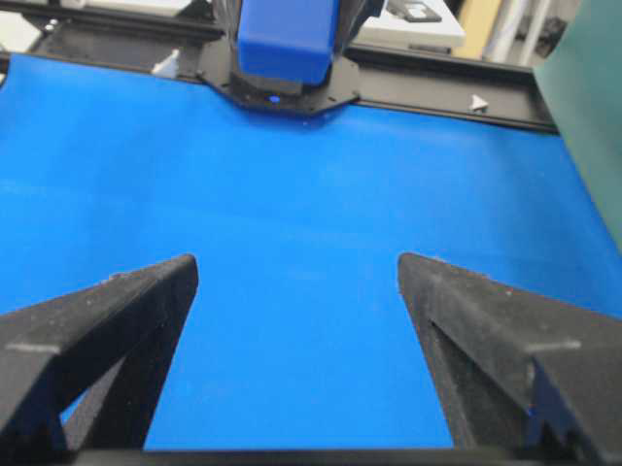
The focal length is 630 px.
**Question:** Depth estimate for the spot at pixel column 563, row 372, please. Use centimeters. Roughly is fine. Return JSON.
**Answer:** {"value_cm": 9}

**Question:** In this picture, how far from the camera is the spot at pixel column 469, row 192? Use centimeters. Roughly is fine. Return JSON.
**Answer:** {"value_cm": 67}

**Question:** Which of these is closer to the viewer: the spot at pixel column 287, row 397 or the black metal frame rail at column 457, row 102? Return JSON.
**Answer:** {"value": "spot at pixel column 287, row 397"}

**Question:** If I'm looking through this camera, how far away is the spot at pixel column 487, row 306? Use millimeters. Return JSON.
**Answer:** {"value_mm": 111}

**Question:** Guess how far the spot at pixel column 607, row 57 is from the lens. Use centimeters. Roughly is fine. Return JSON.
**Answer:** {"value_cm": 73}

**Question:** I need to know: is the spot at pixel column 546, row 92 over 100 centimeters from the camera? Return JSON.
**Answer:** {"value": false}

